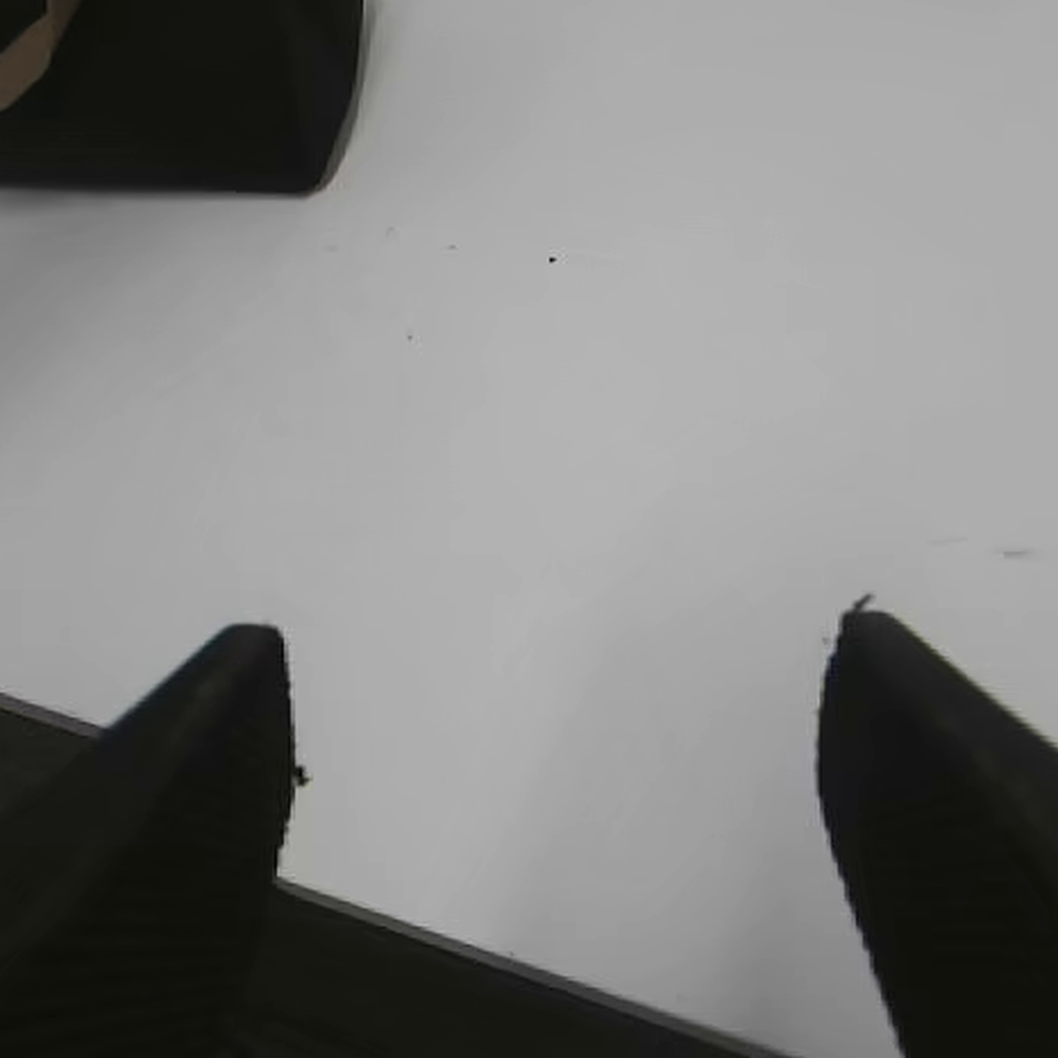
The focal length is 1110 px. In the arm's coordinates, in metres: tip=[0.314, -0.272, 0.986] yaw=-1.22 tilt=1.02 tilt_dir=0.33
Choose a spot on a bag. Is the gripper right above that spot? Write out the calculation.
Bag: pixel (112, 85)
Spot straight below the gripper: (524, 1022)
Gap right in the picture ≈ -0.168 m
Gap up in the picture ≈ 0.343 m
Picture right, in the arm's axes = (cos(yaw), sin(yaw)) = (cos(-1.22), sin(-1.22)) = (0.344, -0.939)
Picture up, in the arm's axes = (-sin(yaw), cos(yaw)) = (0.939, 0.344)
Move = gap right × picture right + gap up × picture up = -0.168 × (0.344, -0.939) + 0.343 × (0.939, 0.344) = (0.264, 0.276) m
New position = tip + move = (0.314, -0.272) + (0.264, 0.276) = (0.578, 0.004) m
Distance to move = √(0.264² + 0.276²) = 0.382 m
Lined up (within 0.02 m)? 0.382 ≥ 0.02, so no
